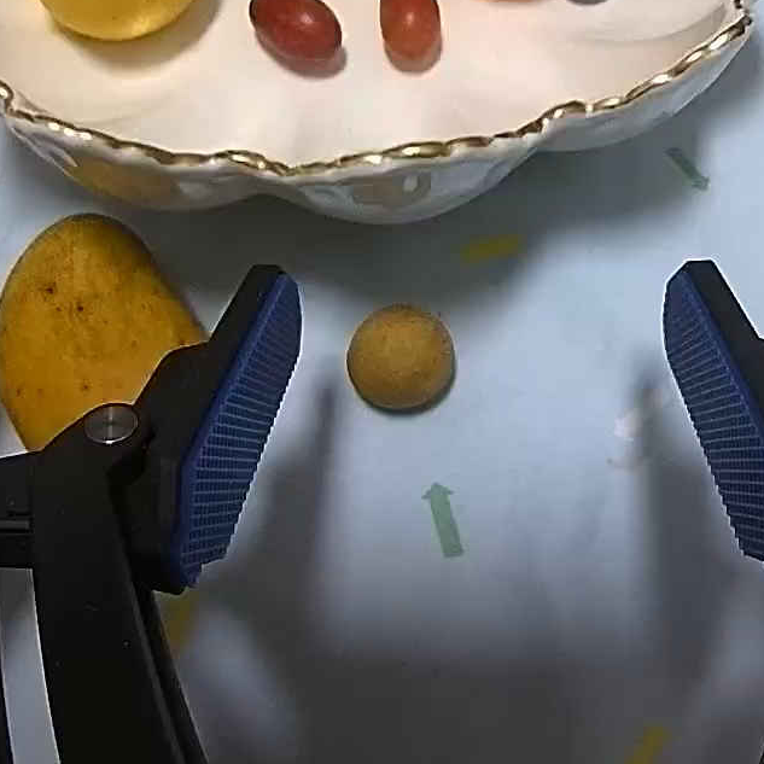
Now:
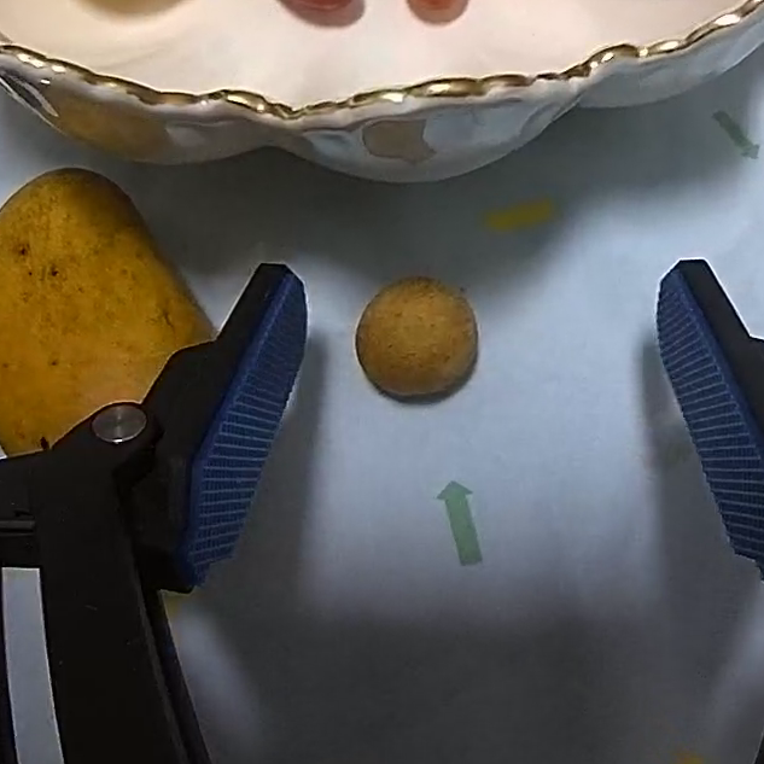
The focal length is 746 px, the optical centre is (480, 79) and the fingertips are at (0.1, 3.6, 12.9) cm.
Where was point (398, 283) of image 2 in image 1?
[383, 310]
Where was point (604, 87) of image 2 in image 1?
[557, 139]
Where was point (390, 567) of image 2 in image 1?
[380, 564]
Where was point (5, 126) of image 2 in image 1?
[21, 173]
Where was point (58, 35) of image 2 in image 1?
[68, 91]
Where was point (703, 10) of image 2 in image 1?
[650, 62]
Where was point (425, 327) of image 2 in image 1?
[407, 349]
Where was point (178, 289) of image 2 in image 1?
[189, 318]
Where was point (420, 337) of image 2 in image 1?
[403, 357]
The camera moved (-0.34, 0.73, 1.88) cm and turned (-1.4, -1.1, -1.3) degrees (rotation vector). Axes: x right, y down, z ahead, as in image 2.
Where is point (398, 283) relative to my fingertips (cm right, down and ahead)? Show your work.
In image 1: (383, 310)
Lens distortion: small
Without the rotation = (383, 310) rotated by (1.4, 1.1, 1.3) degrees = (393, 288)
Shift in x = 393 - 398 = -5 px, too small to triangulate
Depth by eye: about 13.5 cm
Right of the camera = (x - centre x) * depth / focal length = (398 - 480) * 13.5 / 746 = -1.5 cm
Down from the camera = (y - centre y) * depth / focal length = (283 - 79) * 13.5 / 746 = 3.7 cm
From the fingertips = (right, down, depth) - fingertips = (-1.5, 3.7, 13.5) - (0.1, 3.6, 12.9) = (-1.6, 0.1, 0.6) cm
Between the fingers? maybe
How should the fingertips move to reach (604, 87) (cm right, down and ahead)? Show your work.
In image 1: (557, 139)
Lens distortion: small
Without the rotation = (557, 139) rotated by (1.4, 1.1, 1.3) degrees = (570, 123)
Shift in y = 123 - 87 = 36 px
Pixels from centre = 123 - 79 = 44 px
Depth = (focal length * move down - pixels from centre * move ahead) / shift = (746 * 0.73 - 44 * 1.88) / 36 = (544.58 - 82.72) / 36 = 461.86 / 36 = 12.8 cm
Right of the camera = (x - centre x) * depth / focal length = (604 - 480) * 12.8 / 746 = 2.1 cm
Down from the camera = (y - centre y) * depth / focal length = (87 - 79) * 12.8 / 746 = 0.1 cm
From the fingertips = (right, down, depth) - fingertips = (2.1, 0.1, 12.8) - (0.1, 3.6, 12.9) = (2.0, -3.5, -0.1) cm
Between the fingers? no
